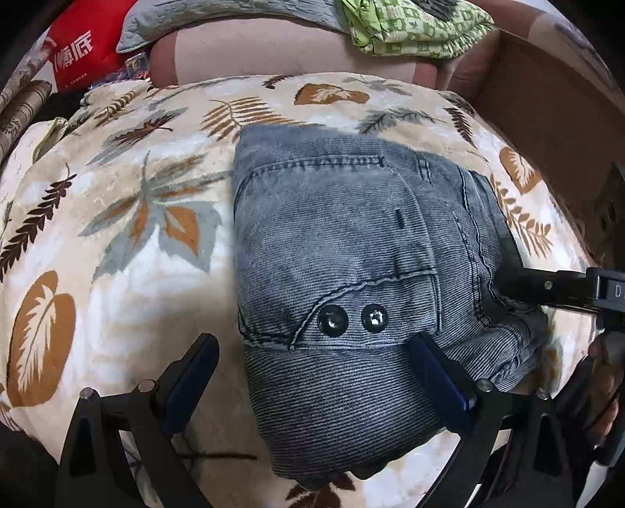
I need the actual distance from the spot at (x=485, y=322) to the spot at (x=410, y=180), not the on-screen one.
Answer:
10.4 centimetres.
Locate the folded blue-grey denim pants with one point. (Use "n/a" if it's out of view.)
Answer:
(x=344, y=250)
